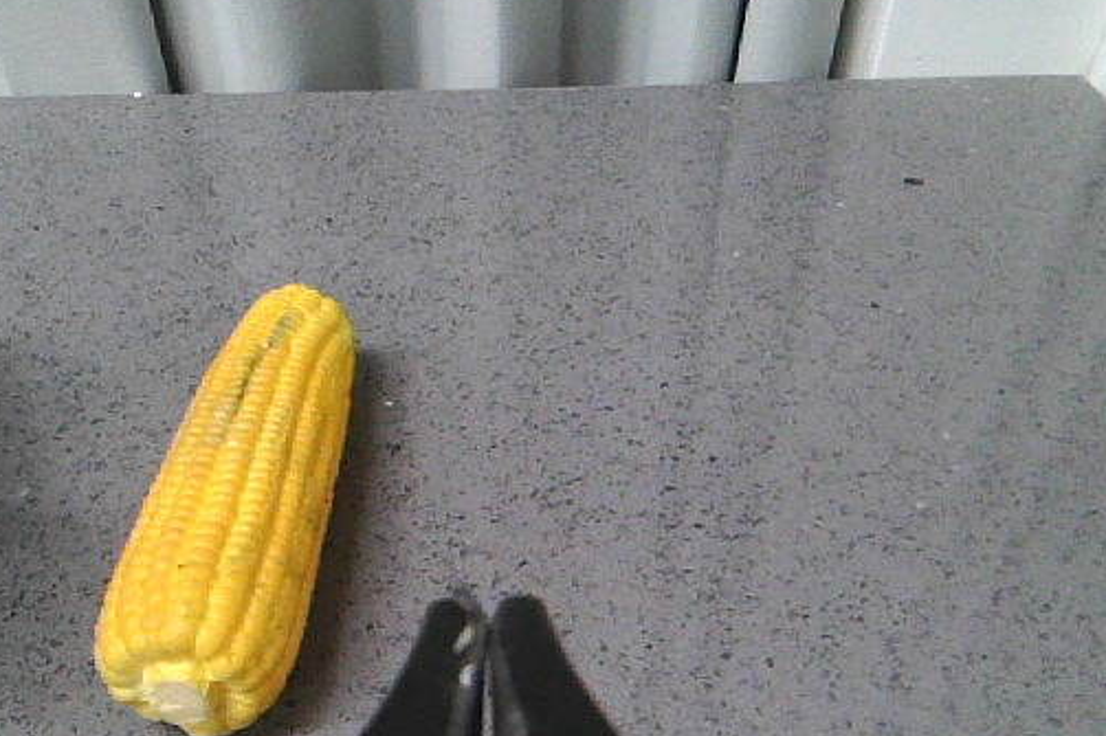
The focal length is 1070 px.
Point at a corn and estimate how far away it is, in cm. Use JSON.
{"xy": [201, 625], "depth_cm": 25.2}
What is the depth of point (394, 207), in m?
0.485
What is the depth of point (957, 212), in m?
0.475
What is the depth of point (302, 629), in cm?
28.4
